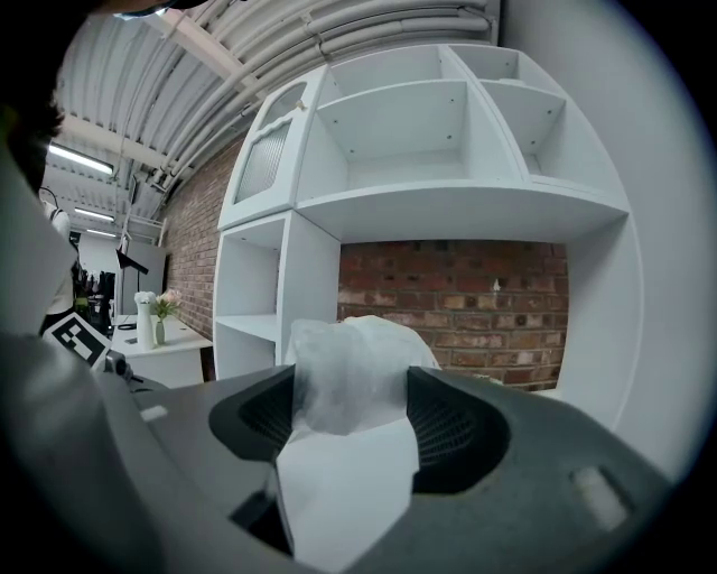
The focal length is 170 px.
Prompt: what is distance of the spot at pixel <486, 203> to the camera
Roughly is fine.
Response: 0.23 m

Prompt: Say how much deeper the spot at pixel <261, 368> sits than the spot at pixel <315, 352>. Roughly is fine.
Response: 0.45 m

Prompt: which is nearer, the spot at pixel <468, 225> or the spot at pixel <411, 377>
Response: the spot at pixel <411, 377>

Prompt: Estimate the camera's range to the spot at pixel <317, 207>. Roughly is fine.
Response: 0.30 m

Prompt: how far apart the spot at pixel <468, 225> and the spot at pixel <315, 352>
Roughly is fine.
Response: 0.40 m

Prompt: I'd like the distance from the camera to the spot at pixel <285, 432>. Roughly is fine.
Response: 0.07 m

Prompt: Distance of the spot at pixel <486, 203> relative to the spot at pixel <411, 377>? Roughly is fine.
Response: 0.31 m

